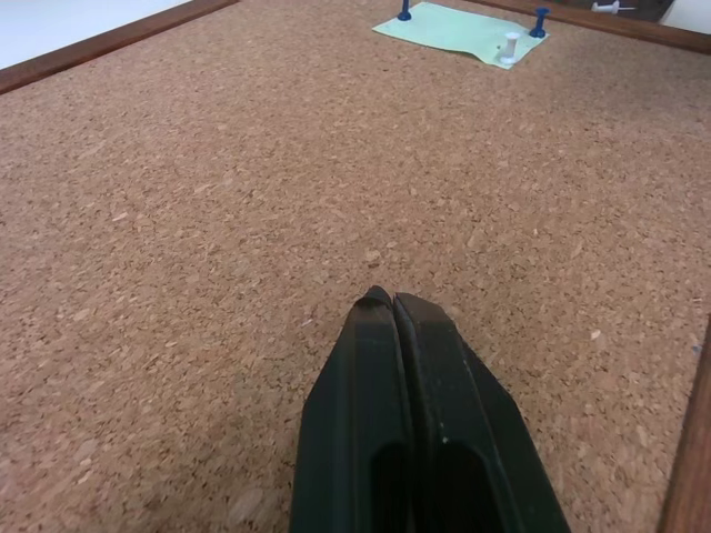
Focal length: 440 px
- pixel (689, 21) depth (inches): 9.5
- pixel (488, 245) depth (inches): 4.8
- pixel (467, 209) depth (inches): 5.2
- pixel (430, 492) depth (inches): 2.4
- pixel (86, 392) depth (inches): 3.7
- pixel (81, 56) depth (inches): 7.9
